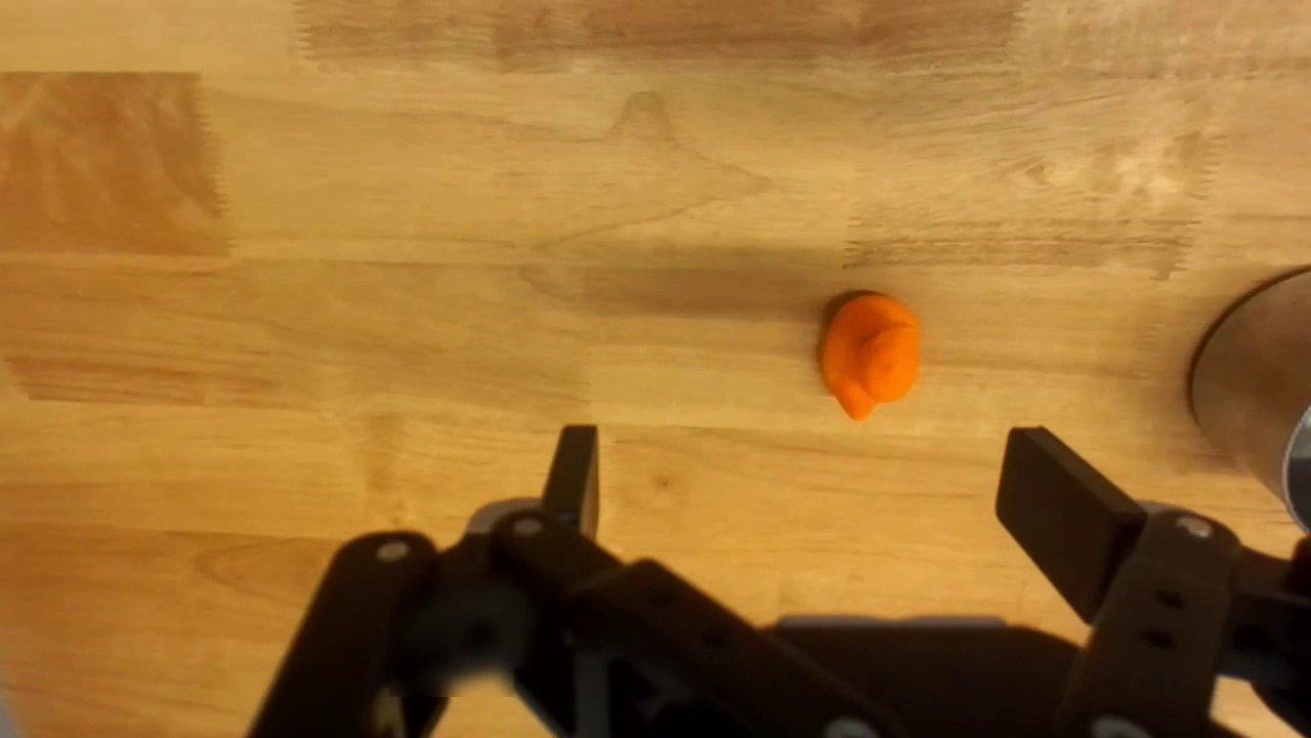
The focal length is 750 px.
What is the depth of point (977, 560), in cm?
36.7
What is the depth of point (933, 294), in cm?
31.5
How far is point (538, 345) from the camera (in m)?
0.34
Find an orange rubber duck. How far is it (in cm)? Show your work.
Position in the image: (872, 334)
Endpoints: (844, 302), (896, 399)
Apparent span = √((896 − 844)² + (399 − 302)²) = 110 px
Real span ≈ 4.6 cm
Depth = focal length × real span / apparent span = 750 × 4.6 / 110 = 31.4 cm
